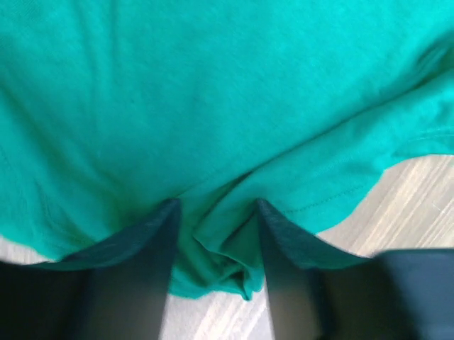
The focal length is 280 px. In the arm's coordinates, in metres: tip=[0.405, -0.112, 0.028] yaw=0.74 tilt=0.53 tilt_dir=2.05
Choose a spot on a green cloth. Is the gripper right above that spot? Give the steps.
Green cloth: pixel (221, 104)
Going straight down, the gripper lands at: (216, 196)
Gap right in the picture: about 0.003 m
Gap up in the picture: about 0.051 m
Picture right, in the arm's axes = (cos(yaw), sin(yaw)) = (cos(0.74), sin(0.74)) = (0.738, 0.674)
Picture up, in the arm's axes = (-sin(yaw), cos(yaw)) = (-0.674, 0.738)
Move = gap right * picture right + gap up * picture up = 0.003 * (0.738, 0.674) + 0.051 * (-0.674, 0.738) = (-0.032, 0.040) m
New position = tip + move = (0.405, -0.112) + (-0.032, 0.040) = (0.373, -0.072) m
Distance to move = sqrt((-0.032)^2 + 0.040^2) = 0.051 m
Lined up (within 0.02 m)? 0.051 >= 0.02, so no
